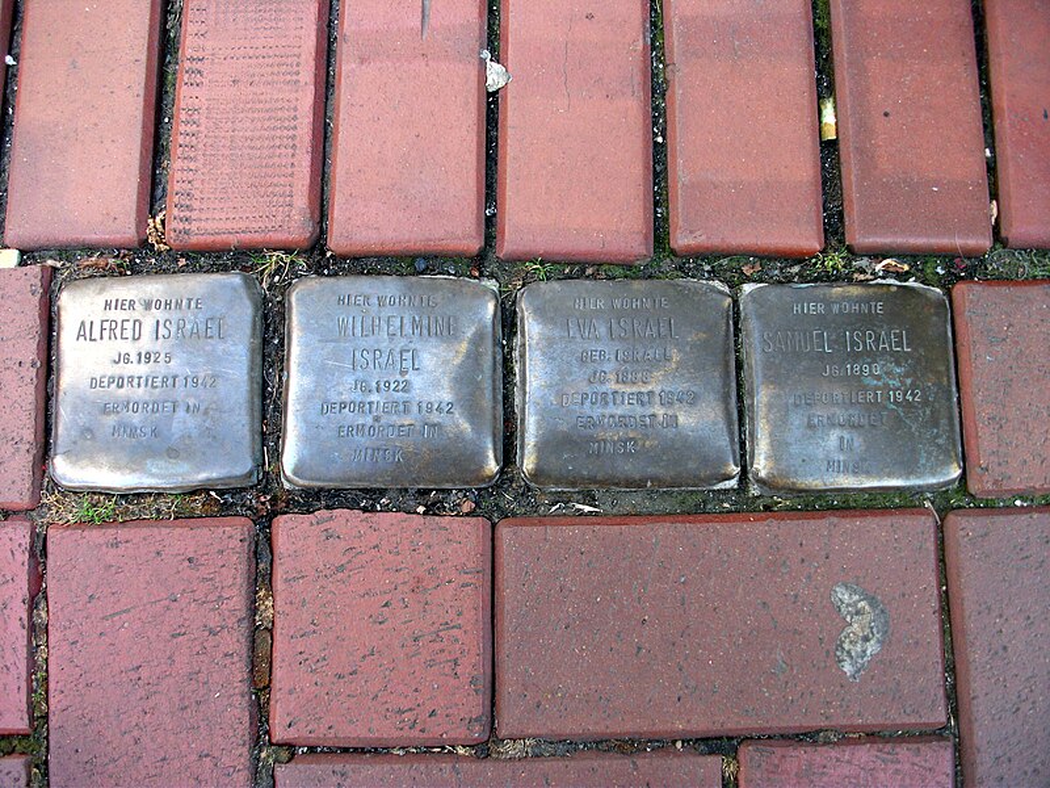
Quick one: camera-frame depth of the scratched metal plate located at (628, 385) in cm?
41.5
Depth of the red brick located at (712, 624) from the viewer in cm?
41.4
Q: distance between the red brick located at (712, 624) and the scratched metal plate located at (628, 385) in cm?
11.2
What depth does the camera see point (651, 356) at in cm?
41.7
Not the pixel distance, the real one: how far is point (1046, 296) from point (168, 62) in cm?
42.5
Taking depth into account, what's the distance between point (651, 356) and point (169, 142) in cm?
24.7
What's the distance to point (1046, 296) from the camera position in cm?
42.8
